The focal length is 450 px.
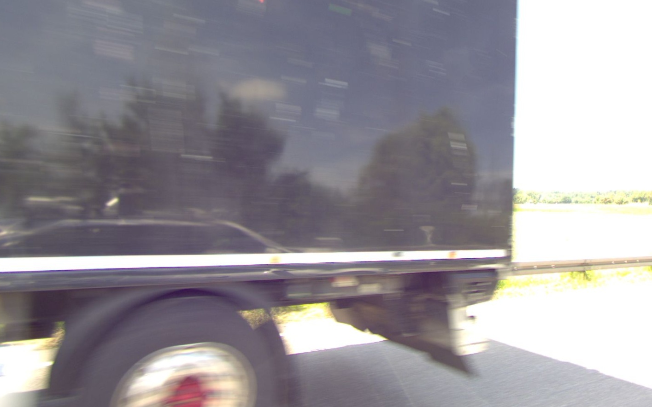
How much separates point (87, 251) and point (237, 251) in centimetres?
68

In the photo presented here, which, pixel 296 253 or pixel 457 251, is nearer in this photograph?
pixel 296 253

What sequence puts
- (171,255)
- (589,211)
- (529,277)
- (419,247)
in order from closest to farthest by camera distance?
1. (171,255)
2. (419,247)
3. (589,211)
4. (529,277)

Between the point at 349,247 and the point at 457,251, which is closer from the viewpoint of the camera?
the point at 349,247

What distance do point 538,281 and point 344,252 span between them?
7.21 ft

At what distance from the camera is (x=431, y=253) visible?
3077 mm

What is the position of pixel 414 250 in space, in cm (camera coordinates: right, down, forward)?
(59, 31, 302)

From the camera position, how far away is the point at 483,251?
10.9 feet

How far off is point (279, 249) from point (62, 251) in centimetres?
102

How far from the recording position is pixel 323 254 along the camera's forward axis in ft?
8.89

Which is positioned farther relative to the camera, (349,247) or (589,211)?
(589,211)

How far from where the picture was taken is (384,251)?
2899 millimetres

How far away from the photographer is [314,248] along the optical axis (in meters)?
2.68

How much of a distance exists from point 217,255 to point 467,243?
170 centimetres

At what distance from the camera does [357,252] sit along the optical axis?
110 inches

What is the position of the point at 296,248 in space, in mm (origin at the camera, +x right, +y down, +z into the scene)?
(-166, 251, 2602)

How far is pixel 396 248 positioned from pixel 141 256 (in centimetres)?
153

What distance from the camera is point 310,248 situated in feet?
8.77

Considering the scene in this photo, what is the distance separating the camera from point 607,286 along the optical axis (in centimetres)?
961

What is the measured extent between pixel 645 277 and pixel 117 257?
43.1ft

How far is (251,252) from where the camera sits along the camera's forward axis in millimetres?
2486

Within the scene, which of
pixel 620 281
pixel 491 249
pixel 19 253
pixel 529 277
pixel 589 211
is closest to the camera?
pixel 19 253

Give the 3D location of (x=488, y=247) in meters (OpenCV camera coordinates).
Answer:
(1.24, 0.32, 3.37)
